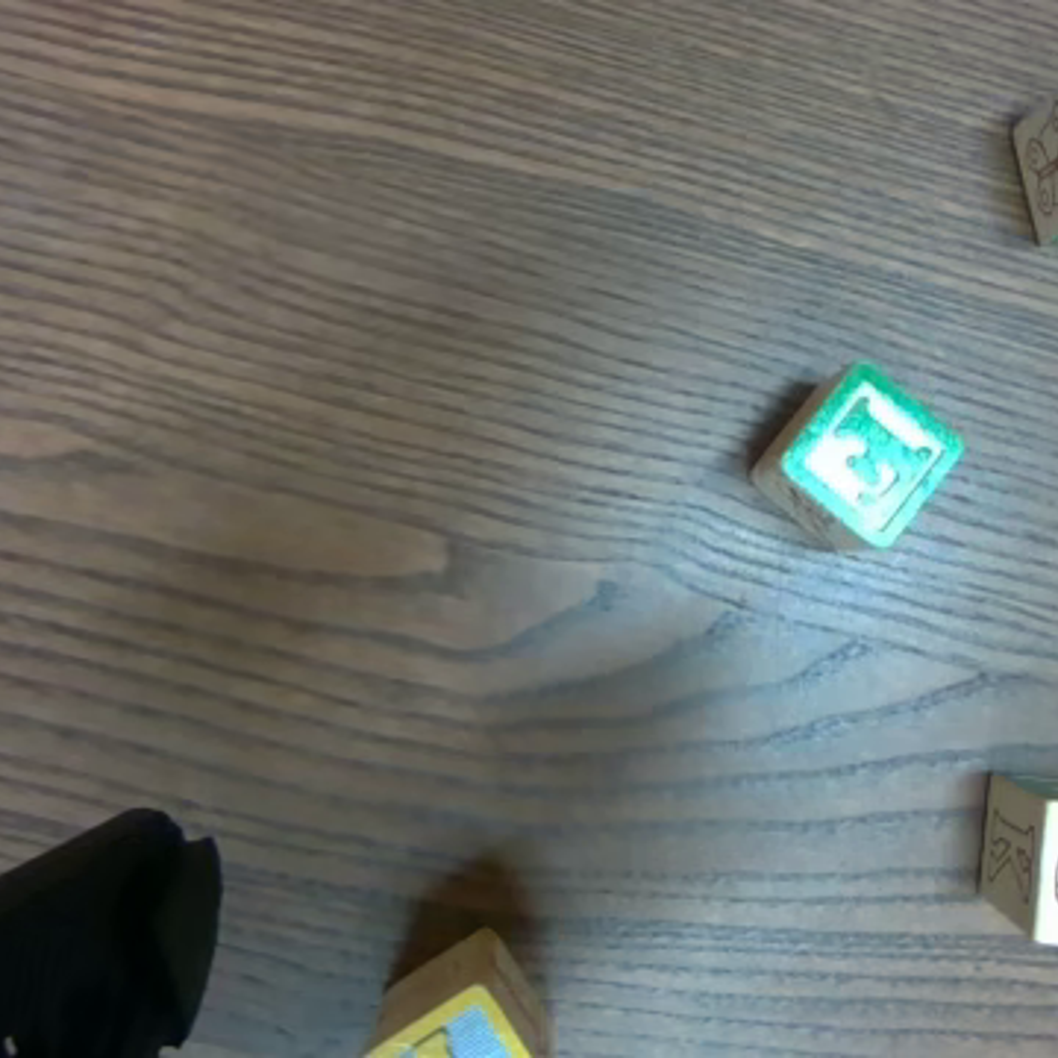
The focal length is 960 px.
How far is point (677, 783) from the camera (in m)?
0.23
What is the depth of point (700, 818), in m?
0.23
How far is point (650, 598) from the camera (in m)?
0.23
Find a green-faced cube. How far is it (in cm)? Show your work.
Location: (859, 459)
Edge pixels: (797, 412), (918, 511)
Apparent size = sqrt((918 - 797)^2 + (511 - 412)^2) = 156 px
Real size ≈ 3.3 cm
Distance = focal length * real size / apparent size = 960 * 3.3 / 156 = 20.3 cm
